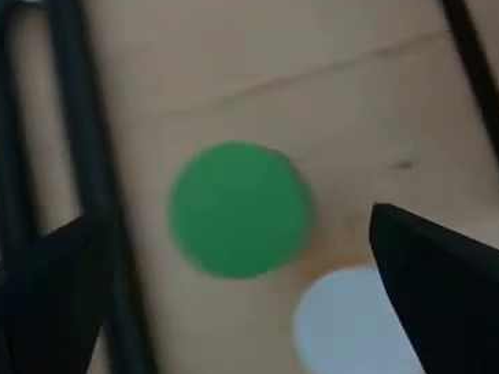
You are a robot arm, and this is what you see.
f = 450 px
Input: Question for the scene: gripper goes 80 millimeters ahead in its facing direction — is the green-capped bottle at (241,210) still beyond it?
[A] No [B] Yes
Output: A
